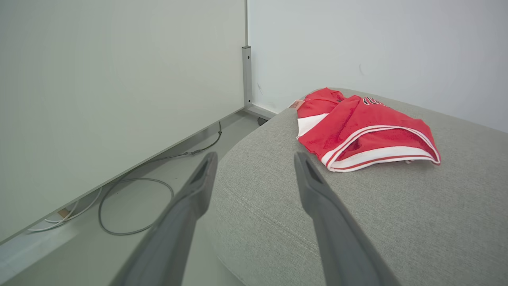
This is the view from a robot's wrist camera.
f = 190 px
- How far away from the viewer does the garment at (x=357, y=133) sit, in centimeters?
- Maybe 30.5 centimeters.
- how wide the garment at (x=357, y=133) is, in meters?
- Around 0.194 meters, I'd say.
